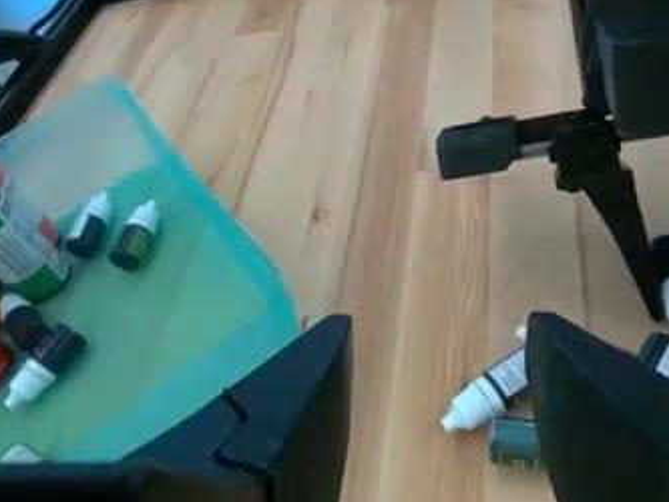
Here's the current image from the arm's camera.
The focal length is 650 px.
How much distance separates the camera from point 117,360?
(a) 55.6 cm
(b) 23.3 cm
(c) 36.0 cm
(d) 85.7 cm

(c)

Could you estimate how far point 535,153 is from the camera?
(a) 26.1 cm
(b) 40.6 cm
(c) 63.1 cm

(a)

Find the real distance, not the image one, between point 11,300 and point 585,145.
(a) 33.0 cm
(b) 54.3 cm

(a)

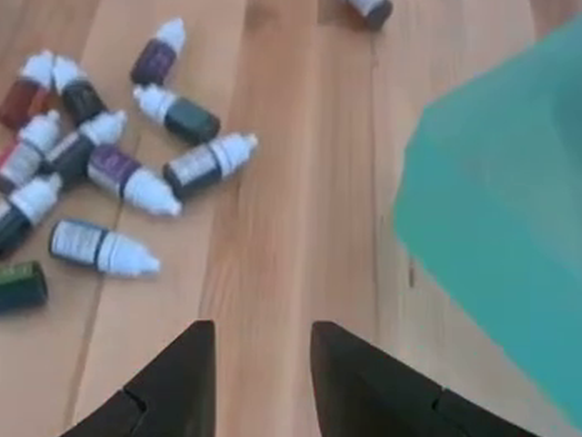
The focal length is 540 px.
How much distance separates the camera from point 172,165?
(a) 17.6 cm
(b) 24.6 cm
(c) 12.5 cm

(b)

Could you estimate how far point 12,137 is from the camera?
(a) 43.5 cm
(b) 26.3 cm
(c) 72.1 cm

(b)

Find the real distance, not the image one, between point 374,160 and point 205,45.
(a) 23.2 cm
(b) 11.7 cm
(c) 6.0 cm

(b)

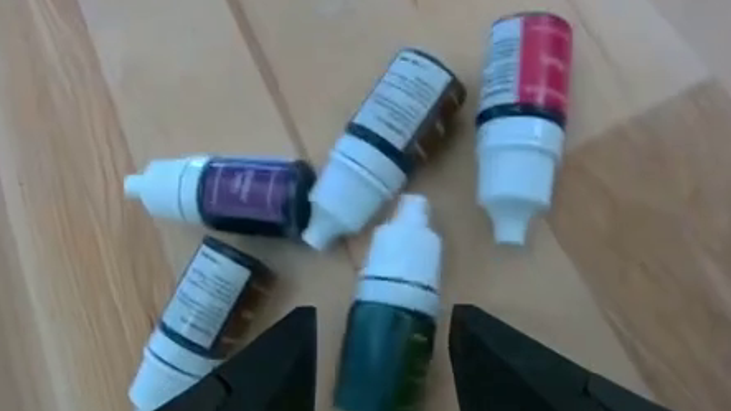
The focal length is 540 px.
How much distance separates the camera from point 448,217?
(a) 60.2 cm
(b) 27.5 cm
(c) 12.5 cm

(c)

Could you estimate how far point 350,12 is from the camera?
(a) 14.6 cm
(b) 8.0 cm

(a)

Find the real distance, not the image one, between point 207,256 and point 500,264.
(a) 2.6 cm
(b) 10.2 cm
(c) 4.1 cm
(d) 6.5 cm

(d)

